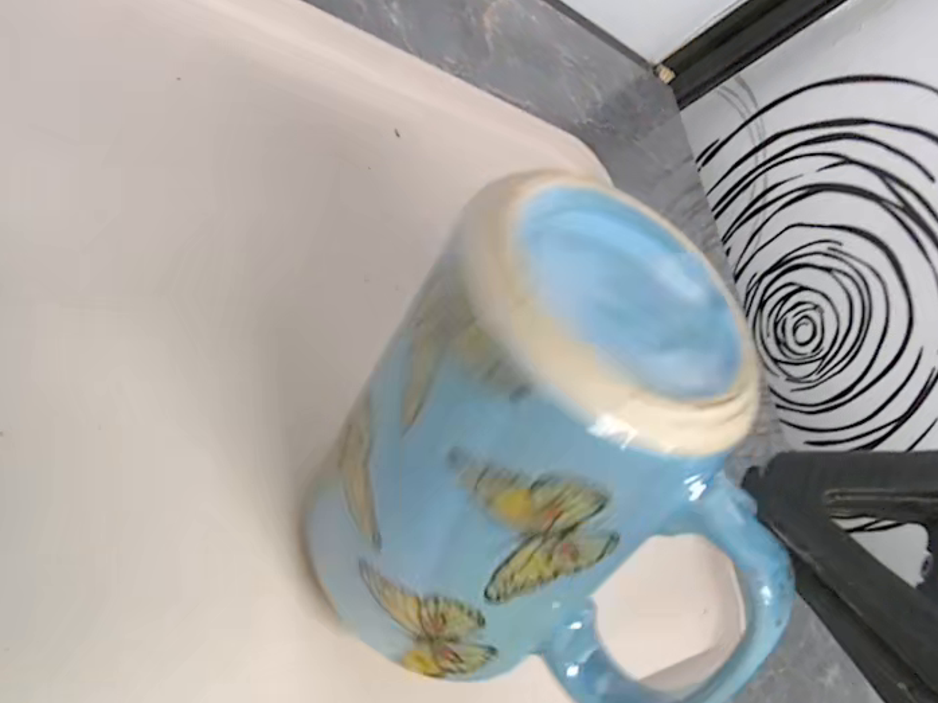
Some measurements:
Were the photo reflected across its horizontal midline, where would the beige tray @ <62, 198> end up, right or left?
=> left
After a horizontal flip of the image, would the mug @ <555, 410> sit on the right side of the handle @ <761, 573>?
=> yes
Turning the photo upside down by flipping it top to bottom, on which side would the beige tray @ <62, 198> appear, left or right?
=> left
